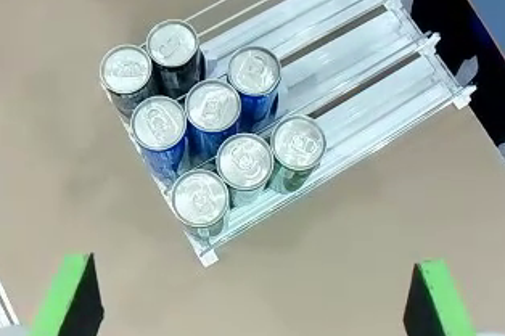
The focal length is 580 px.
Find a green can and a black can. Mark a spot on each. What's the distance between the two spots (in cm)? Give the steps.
Green can: at (299, 140), depth ~ 52.4 cm
Black can: at (174, 49), depth ~ 56.6 cm
Offset across the image ~ 14.9 cm
Depth offset = 56.6 - 52.4 = 4.2 cm
Distance = sqrt(offset across the image**2 + depth offset**2) = sqrt(14.9**2 + 4.2**2) = 15.5 cm
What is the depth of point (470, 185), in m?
0.658
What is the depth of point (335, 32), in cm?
71.2
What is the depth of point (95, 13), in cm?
71.6
